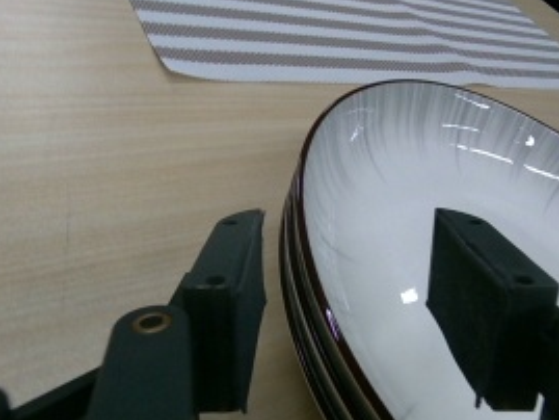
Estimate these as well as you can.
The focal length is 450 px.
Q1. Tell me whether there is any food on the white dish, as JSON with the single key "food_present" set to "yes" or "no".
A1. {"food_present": "no"}

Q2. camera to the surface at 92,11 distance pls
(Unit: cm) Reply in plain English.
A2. Measured from the camera, the surface at 92,11 is 22.8 centimeters away.

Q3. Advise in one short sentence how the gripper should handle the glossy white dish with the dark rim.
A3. Grip it gently by the rim and keep it level, as it may be breakable.

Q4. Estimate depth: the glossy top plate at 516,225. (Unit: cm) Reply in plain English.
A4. The depth of the glossy top plate at 516,225 is 20.1 centimeters.

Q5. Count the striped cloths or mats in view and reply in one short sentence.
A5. There is one striped mat in view.

